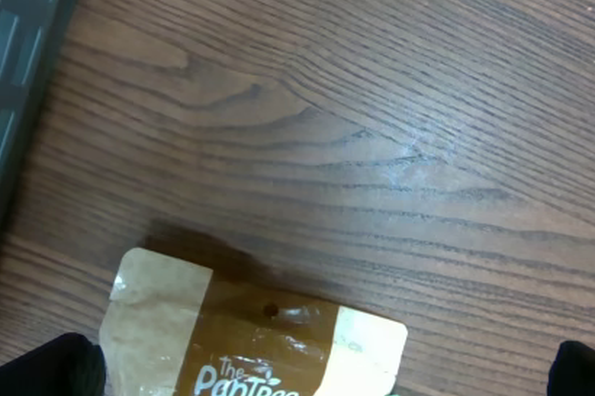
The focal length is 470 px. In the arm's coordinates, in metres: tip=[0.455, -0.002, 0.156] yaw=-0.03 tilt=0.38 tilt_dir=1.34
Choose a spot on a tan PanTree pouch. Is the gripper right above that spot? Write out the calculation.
Tan PanTree pouch: at (253, 367)
Where the gripper would land: (295, 233)
Gap right in the picture: about -0.021 m
Gap up in the picture: about -0.061 m
Picture right, in the arm's axes = (cos(yaw), sin(yaw)) = (cos(-0.03), sin(-0.03)) = (1.000, -0.030)
Picture up, in the arm's axes = (-sin(yaw), cos(yaw)) = (0.030, 1.000)
Move = gap right * picture right + gap up * picture up = -0.021 * (1.000, -0.030) + (-0.061) * (0.030, 1.000) = (-0.023, -0.060) m
New position = tip + move = (0.455, -0.002) + (-0.023, -0.060) = (0.432, -0.062) m
Length of the move = sqrt((-0.023)^2 + (-0.060)^2) = 0.064 m
Lined up (within 0.02 m)? 0.064 >= 0.02, so no
